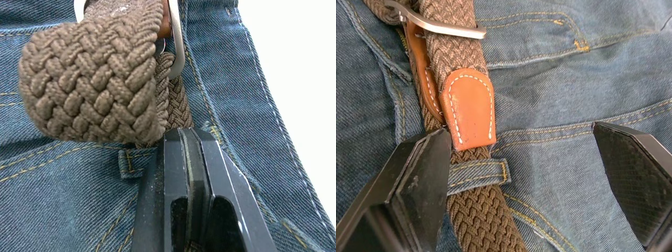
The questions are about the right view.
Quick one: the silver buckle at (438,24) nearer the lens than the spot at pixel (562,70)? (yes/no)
yes
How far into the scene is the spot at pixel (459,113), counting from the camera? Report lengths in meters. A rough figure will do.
approximately 0.10 meters
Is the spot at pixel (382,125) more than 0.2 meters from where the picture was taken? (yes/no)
no
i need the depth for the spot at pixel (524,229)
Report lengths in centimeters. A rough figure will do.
approximately 11 centimeters
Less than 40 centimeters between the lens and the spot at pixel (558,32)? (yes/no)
yes
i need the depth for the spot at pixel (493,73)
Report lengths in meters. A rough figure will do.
approximately 0.14 meters
